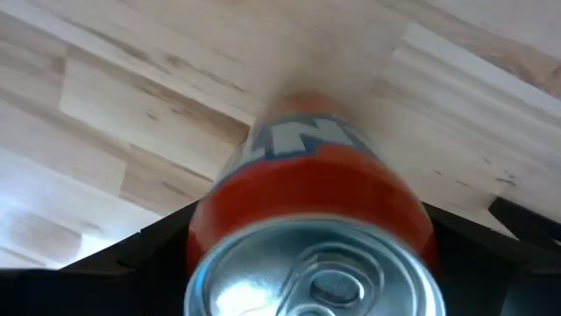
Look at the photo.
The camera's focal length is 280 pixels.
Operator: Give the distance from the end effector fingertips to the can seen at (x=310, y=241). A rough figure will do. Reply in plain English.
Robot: Looks like 5 cm.
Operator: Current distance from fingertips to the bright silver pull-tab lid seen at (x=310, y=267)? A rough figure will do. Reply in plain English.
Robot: It's 4 cm.
